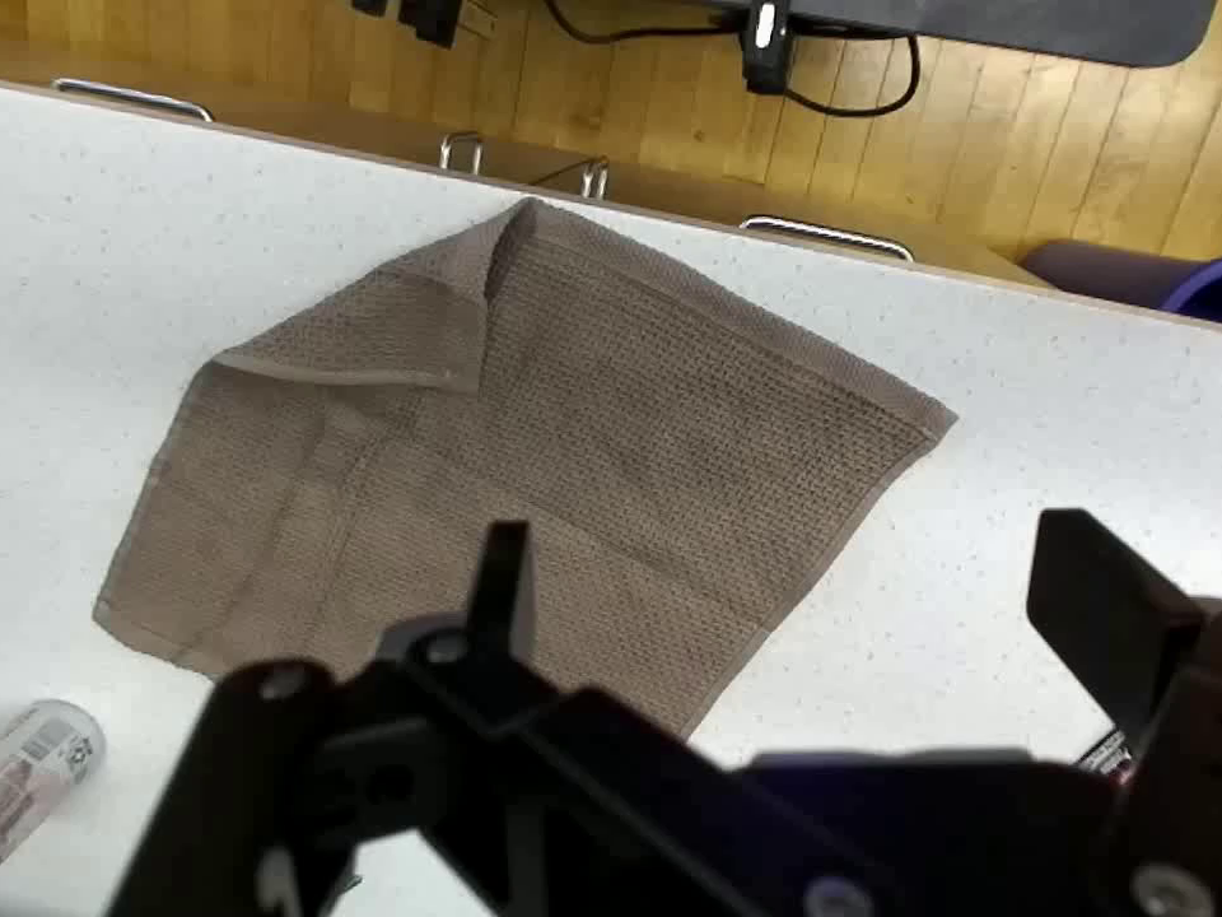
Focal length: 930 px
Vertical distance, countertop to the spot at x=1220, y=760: 38.0 centimeters
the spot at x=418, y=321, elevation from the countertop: 2.1 centimeters
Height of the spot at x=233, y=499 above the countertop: 0.0 centimeters
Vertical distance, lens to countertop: 45.5 centimeters
